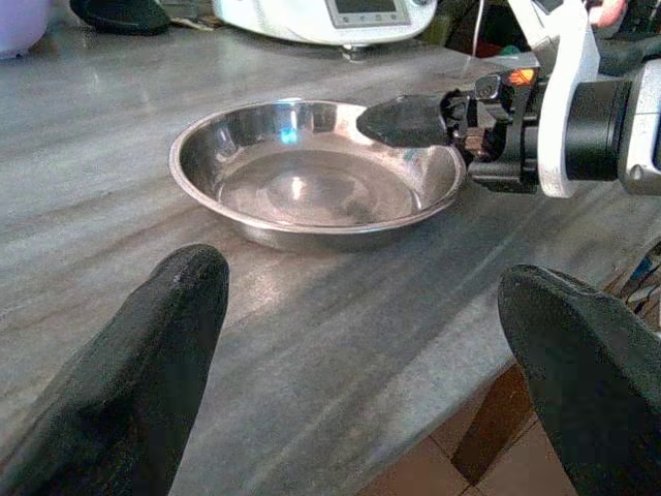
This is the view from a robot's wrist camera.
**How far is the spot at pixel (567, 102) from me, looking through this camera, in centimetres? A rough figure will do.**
The spot at pixel (567, 102) sits about 19 centimetres away.

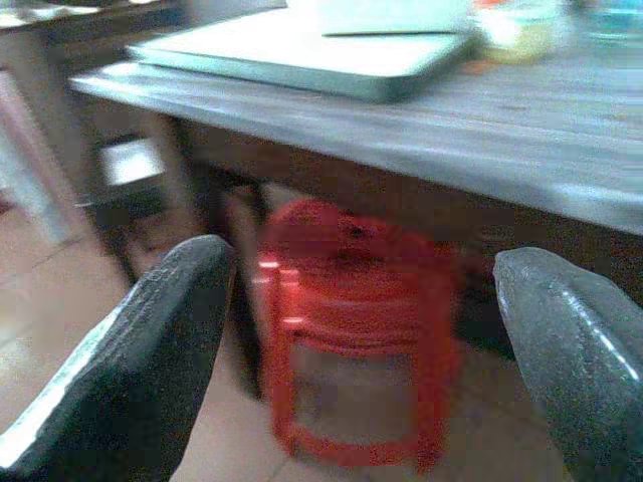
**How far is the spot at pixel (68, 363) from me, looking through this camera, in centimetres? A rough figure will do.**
The spot at pixel (68, 363) sits about 6 centimetres away.

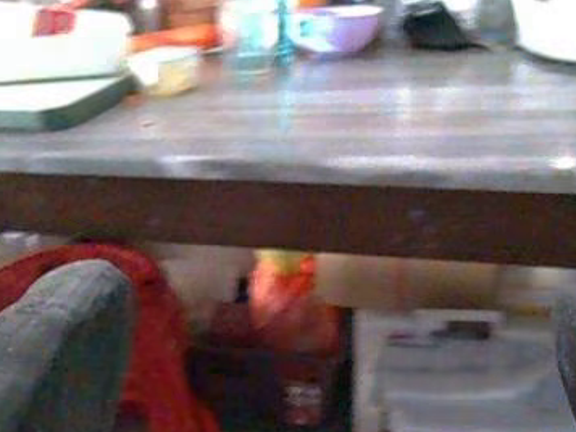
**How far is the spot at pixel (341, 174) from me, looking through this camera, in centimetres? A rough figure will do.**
The spot at pixel (341, 174) sits about 51 centimetres away.

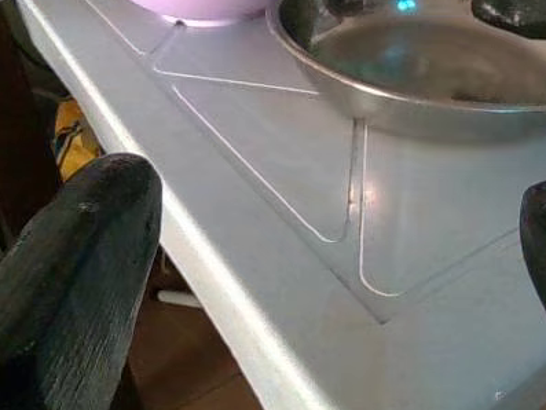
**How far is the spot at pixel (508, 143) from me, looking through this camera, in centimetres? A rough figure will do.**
The spot at pixel (508, 143) sits about 21 centimetres away.

